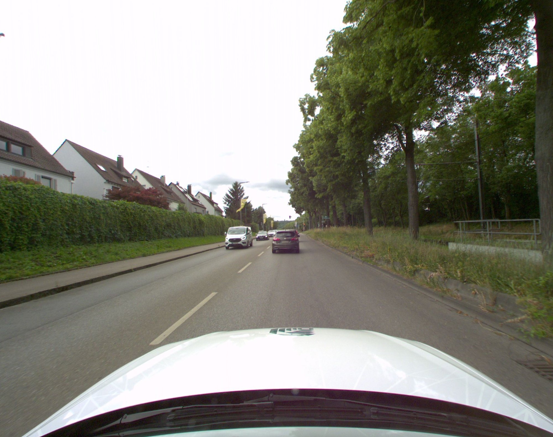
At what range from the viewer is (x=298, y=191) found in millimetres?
36443

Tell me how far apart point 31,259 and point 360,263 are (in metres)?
13.8

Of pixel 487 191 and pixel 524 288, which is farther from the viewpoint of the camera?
pixel 487 191

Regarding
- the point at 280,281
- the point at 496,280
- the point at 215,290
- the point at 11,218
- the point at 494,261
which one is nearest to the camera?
the point at 496,280

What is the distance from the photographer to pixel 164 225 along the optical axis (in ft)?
83.5

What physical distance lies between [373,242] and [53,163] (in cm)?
3254

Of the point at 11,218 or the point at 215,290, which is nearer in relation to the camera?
the point at 215,290

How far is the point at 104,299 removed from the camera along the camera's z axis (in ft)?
22.1

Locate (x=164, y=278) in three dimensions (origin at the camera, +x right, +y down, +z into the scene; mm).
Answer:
(-3842, 2047, 9387)

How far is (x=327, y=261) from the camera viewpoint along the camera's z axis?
12.4 meters

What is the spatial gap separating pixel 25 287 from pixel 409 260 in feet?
37.1

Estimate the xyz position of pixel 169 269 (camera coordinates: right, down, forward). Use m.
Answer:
(-4.59, 2.22, 11.78)

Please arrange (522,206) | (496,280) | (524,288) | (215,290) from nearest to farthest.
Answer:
(524,288)
(496,280)
(215,290)
(522,206)

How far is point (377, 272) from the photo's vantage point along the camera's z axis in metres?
8.99

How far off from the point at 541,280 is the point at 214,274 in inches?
336

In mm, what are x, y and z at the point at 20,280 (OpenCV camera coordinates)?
(-8785, 2109, 9575)

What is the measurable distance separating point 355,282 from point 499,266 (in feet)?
10.9

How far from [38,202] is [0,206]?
172cm

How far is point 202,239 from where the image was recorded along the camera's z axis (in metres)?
32.5

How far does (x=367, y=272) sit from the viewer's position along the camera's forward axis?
8910mm

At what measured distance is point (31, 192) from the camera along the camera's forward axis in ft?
41.7

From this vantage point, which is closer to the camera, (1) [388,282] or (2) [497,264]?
(2) [497,264]

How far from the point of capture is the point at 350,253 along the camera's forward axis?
14.1 metres
